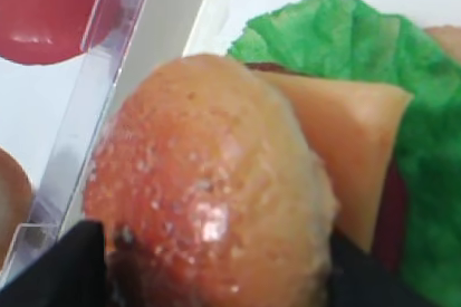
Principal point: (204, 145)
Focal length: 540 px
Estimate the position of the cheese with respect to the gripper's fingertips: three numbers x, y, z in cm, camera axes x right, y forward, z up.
3.2, -0.4, 3.1

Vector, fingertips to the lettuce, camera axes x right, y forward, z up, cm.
6.5, 1.6, 2.8

